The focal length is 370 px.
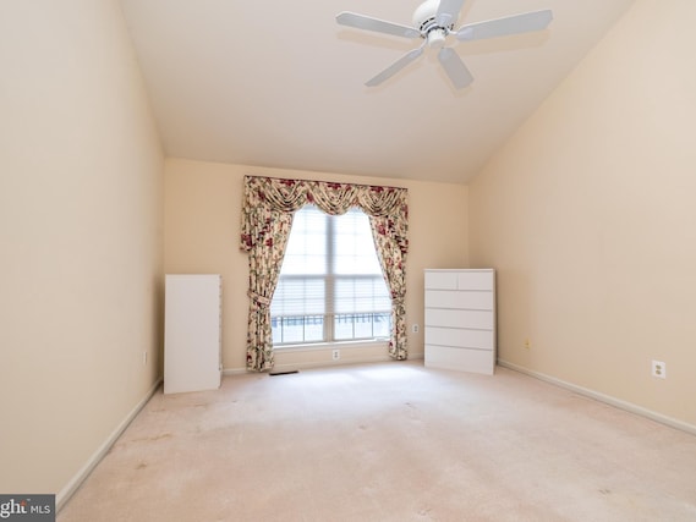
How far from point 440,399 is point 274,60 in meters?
3.22

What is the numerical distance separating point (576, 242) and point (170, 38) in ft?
12.5

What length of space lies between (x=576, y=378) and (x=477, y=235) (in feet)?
6.92

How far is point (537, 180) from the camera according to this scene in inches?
151

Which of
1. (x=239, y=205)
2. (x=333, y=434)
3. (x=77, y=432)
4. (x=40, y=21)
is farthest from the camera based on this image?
(x=239, y=205)

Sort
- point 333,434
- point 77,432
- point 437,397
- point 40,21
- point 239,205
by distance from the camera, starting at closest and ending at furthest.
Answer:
point 40,21
point 77,432
point 333,434
point 437,397
point 239,205

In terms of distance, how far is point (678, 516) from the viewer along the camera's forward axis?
165 centimetres

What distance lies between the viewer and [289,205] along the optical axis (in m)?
4.31

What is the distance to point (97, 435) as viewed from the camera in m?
2.20

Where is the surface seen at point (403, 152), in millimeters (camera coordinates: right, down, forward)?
(648, -1270, 4271)

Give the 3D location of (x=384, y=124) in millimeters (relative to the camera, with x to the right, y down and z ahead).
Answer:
(387, -1427, 3820)

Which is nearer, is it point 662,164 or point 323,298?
point 662,164

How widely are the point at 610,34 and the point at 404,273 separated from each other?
305 cm

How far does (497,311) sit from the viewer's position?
14.6 feet

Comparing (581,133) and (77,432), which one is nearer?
(77,432)

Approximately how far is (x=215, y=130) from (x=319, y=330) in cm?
252

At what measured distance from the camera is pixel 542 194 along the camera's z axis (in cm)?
377

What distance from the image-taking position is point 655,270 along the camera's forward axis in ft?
8.92

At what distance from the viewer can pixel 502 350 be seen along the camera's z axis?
4398mm

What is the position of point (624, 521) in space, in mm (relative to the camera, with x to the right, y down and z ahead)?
(1256, 1183, 1622)

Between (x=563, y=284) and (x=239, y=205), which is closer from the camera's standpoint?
(x=563, y=284)

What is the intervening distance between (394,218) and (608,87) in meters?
2.49

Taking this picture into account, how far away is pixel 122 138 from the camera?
8.54 feet
